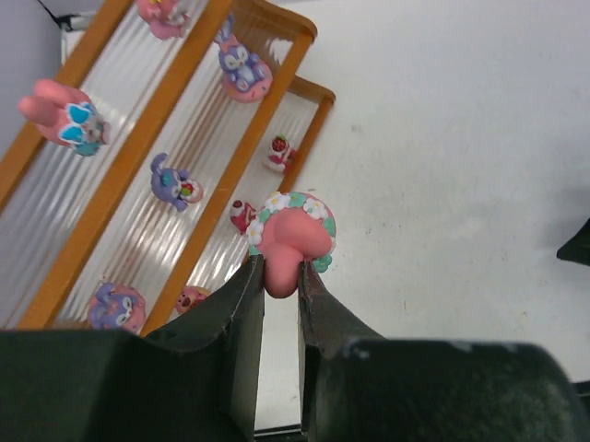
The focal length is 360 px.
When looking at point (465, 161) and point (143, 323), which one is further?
point (465, 161)

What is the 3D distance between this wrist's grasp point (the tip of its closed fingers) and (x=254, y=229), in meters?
0.020

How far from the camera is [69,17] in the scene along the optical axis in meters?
0.666

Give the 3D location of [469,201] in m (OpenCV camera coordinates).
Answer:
(0.284, -0.039, 0.580)

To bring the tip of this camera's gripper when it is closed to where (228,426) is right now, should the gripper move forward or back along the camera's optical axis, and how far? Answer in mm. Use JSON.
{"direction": "back", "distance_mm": 76}

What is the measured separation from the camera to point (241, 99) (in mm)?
430

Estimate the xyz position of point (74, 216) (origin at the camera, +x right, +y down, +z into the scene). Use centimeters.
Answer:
(-18.0, -0.7, 29.6)

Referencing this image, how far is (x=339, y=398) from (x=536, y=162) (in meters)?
0.695

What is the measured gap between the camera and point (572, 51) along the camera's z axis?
2.058 feet

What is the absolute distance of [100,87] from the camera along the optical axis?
1.014ft

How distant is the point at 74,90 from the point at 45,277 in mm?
140

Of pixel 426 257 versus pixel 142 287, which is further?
pixel 426 257

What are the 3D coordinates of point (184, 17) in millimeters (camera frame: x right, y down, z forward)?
(-89, -171, 297)

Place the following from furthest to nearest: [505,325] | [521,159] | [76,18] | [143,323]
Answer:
1. [76,18]
2. [521,159]
3. [505,325]
4. [143,323]

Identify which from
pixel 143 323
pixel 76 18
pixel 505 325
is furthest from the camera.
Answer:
pixel 76 18

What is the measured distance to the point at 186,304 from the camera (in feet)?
1.666

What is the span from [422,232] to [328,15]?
42.0 cm

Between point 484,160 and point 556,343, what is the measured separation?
300 mm

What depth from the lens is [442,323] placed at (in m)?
0.545

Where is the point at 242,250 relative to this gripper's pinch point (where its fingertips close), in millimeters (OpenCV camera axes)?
(-73, 23, 415)

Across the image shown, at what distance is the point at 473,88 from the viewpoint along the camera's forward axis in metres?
0.616

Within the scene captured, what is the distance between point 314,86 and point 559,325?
0.526m

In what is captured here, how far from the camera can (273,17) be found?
1.498 feet

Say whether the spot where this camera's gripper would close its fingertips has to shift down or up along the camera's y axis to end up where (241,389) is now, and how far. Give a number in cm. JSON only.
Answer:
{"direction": "down", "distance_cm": 2.1}

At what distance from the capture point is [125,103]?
305 mm

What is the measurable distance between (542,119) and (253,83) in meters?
0.500
